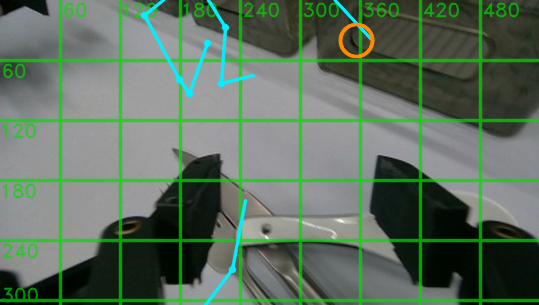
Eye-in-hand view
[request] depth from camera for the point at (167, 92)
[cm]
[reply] 25.9 cm.
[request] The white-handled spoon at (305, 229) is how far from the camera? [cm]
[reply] 14.2 cm.
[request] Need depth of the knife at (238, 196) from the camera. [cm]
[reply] 17.7 cm.
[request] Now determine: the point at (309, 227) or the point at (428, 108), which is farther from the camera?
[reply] The point at (428, 108).
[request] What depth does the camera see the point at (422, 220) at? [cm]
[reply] 7.1 cm.
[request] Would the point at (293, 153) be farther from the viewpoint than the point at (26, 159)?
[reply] No.
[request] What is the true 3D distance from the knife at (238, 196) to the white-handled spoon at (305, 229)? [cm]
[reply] 5.3 cm.
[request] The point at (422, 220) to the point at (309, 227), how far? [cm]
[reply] 7.7 cm.
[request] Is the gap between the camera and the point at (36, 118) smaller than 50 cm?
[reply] Yes.
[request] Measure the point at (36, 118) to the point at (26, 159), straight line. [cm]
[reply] 5.6 cm.
